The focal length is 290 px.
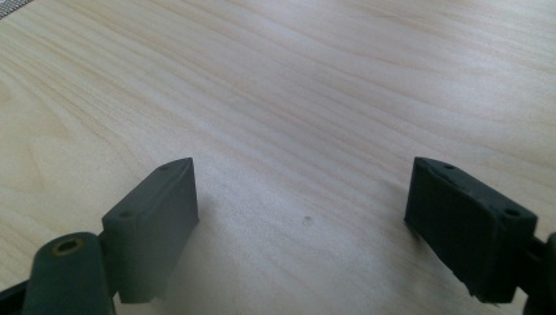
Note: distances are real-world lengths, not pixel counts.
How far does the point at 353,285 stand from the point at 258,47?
0.384 feet

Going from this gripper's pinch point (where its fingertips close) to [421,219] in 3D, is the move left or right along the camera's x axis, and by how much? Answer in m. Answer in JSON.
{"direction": "right", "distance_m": 0.033}

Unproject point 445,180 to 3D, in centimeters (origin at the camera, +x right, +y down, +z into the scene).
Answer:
(4.4, 0.6, 7.4)

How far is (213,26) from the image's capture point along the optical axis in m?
0.155

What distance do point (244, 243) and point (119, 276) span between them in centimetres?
4.4

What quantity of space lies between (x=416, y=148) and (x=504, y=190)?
3.5 centimetres

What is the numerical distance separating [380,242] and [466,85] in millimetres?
90

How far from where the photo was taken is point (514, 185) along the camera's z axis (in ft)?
0.358

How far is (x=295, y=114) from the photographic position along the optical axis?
0.412 ft

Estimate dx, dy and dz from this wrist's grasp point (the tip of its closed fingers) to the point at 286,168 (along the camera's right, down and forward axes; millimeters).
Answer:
(-5, -2, 0)

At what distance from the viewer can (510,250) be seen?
0.200 ft

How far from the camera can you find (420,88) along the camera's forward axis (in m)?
0.133

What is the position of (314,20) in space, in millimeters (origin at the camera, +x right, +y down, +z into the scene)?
(20, -75, 157)

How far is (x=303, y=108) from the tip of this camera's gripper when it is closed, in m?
0.032

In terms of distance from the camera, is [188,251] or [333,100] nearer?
[188,251]

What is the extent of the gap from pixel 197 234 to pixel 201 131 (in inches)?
1.72

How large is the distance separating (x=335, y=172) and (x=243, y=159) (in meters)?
0.037

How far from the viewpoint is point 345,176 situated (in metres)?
0.111

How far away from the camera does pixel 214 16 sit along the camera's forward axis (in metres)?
0.160

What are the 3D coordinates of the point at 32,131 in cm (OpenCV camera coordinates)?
(-10.5, -1.1, 12.1)

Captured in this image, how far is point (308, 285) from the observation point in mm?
92

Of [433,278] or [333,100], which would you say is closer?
[433,278]

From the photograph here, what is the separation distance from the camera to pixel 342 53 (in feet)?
0.475

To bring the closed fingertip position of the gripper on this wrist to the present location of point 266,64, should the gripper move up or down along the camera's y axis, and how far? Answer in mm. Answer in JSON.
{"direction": "up", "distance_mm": 52}
